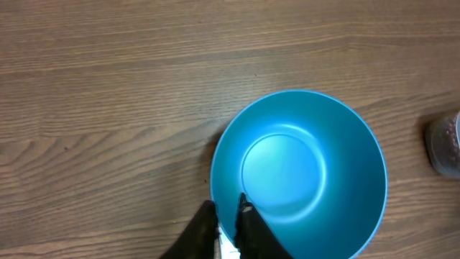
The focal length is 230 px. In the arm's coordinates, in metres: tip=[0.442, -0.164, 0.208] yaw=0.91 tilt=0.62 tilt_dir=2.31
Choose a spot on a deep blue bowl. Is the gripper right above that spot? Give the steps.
Deep blue bowl: at (299, 158)
Where the gripper would land: (214, 188)
Gap right in the image ~ 0.105 m
Gap up in the image ~ 0.028 m
Image right, in the arm's axes = (cos(yaw), sin(yaw)) = (cos(0.91), sin(0.91)) = (0.614, 0.790)
Image up, in the arm's axes = (-sin(yaw), cos(yaw)) = (-0.790, 0.614)
Move = gap right * image right + gap up * image up = 0.105 * (0.614, 0.790) + 0.028 * (-0.790, 0.614) = (0.042, 0.100) m
Target = tip + move = (0.442, -0.164) + (0.042, 0.100) = (0.484, -0.064) m
Distance to move = sqrt(0.042**2 + 0.100**2) = 0.108 m
Lined up (within 0.02 m)? 0.108 >= 0.02, so no
